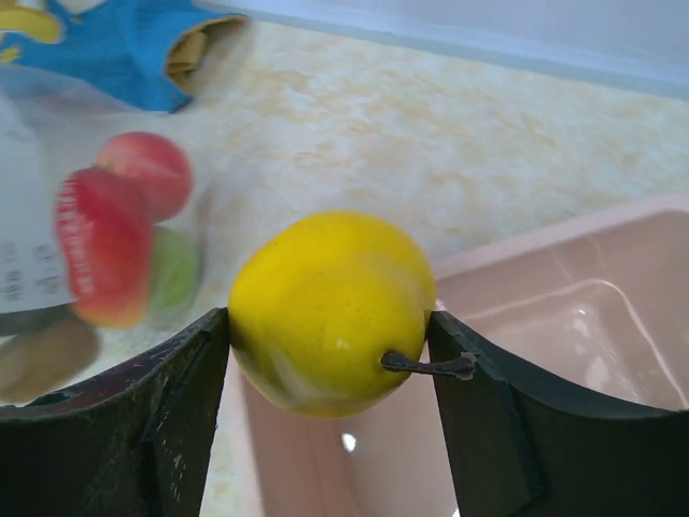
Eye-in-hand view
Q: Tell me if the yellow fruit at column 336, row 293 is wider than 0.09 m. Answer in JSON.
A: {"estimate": false}
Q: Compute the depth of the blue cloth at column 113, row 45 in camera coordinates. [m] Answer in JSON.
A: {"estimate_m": 0.474}
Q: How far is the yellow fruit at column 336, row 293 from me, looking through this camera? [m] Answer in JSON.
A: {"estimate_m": 0.117}
